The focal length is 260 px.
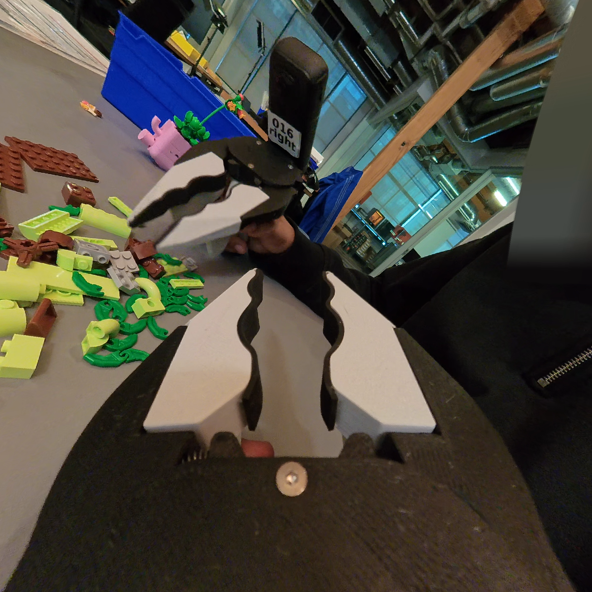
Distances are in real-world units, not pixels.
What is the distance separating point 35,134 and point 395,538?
344mm

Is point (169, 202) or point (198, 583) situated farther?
point (169, 202)

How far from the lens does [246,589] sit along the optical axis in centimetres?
3.8

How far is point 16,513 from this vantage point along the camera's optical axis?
0.273 feet

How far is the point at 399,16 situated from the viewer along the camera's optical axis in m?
3.335

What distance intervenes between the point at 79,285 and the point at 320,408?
7.94 inches

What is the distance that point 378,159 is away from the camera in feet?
8.802

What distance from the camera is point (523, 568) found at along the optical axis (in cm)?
4.2

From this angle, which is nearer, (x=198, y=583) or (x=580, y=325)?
(x=198, y=583)

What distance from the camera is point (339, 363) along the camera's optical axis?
79mm

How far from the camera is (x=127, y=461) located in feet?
0.182

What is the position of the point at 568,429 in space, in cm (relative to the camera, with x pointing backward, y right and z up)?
(-18.3, 19.1, -9.4)

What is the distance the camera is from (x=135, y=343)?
0.153 metres

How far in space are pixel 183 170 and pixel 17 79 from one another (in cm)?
22.3

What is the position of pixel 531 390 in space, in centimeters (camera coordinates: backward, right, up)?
(-21.1, 18.9, -7.6)

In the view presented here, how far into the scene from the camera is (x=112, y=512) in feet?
0.155

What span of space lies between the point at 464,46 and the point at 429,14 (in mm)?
555

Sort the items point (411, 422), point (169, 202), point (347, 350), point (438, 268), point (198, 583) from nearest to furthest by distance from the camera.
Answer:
point (198, 583) → point (411, 422) → point (347, 350) → point (169, 202) → point (438, 268)

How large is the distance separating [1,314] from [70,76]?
434mm

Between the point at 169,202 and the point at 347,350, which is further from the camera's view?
the point at 169,202

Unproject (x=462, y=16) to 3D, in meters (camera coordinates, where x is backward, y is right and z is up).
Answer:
(-2.465, 1.536, 2.579)

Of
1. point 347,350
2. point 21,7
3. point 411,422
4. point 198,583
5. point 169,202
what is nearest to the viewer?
point 198,583

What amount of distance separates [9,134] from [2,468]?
0.800 feet
